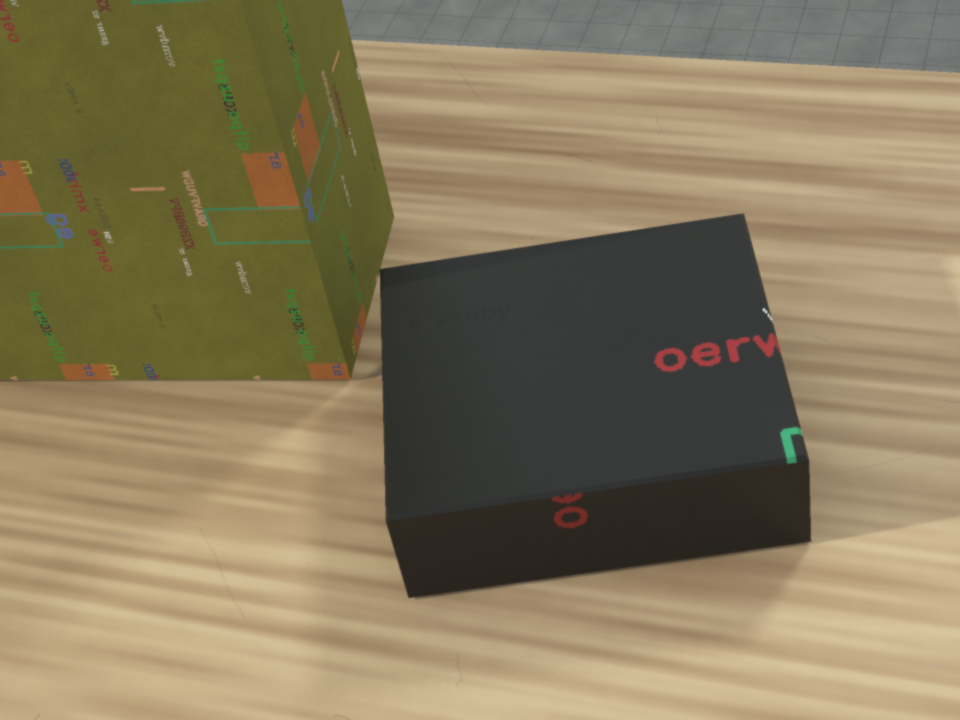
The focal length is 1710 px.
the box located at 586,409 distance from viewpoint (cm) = 33.8
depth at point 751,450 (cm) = 32.4
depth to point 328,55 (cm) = 37.4
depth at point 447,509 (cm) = 32.6
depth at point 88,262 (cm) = 37.5
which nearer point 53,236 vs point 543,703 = point 543,703
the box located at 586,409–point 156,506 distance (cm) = 10.0
